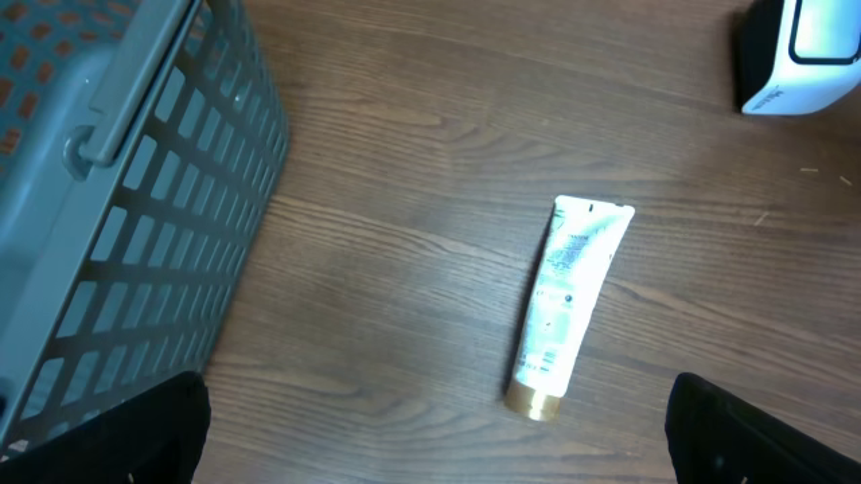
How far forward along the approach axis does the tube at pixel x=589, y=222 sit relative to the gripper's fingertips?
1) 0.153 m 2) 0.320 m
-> 2
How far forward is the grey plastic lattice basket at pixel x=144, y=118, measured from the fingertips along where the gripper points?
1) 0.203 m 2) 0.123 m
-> 2
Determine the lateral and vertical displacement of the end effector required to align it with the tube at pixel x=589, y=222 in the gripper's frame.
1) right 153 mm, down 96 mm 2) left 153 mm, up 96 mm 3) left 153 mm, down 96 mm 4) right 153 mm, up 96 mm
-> 1
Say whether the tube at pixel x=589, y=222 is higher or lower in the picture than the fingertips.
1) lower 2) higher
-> 2
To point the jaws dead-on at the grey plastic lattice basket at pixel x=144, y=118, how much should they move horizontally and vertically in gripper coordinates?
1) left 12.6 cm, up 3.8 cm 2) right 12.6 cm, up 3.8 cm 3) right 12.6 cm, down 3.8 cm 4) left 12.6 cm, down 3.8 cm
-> 1
